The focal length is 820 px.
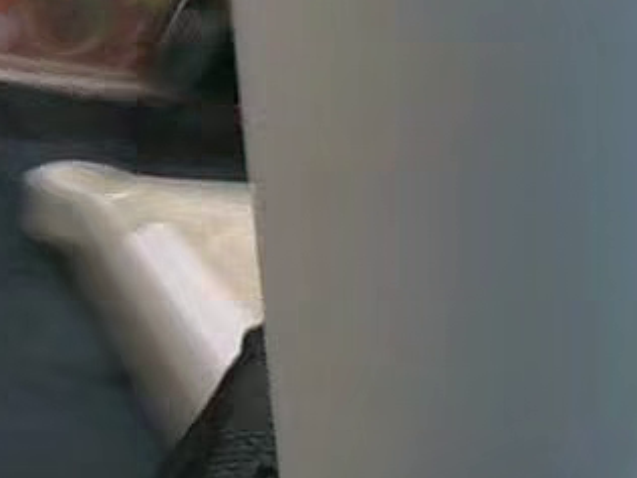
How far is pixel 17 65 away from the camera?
87.2 centimetres

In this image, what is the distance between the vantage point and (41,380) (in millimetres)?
424

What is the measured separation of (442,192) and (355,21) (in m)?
0.013

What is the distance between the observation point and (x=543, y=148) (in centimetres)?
5.2

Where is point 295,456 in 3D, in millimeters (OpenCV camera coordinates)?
(-2, 15, 57)

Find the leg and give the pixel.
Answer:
(529, 249)

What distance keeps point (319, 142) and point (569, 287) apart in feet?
0.065

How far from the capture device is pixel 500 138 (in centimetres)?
5.2

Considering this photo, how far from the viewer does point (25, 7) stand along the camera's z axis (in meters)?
0.859

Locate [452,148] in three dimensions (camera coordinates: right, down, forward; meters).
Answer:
(0.009, -0.006, 0.053)

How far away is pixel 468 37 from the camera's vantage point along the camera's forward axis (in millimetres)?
51

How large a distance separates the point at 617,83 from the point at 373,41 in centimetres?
1.6

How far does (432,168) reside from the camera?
5.4 cm

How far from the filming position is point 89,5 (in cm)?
89.5
